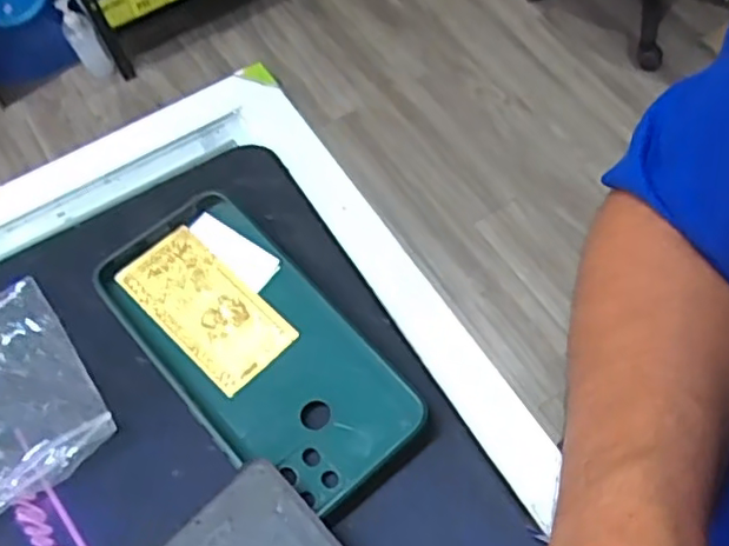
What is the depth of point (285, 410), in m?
0.318
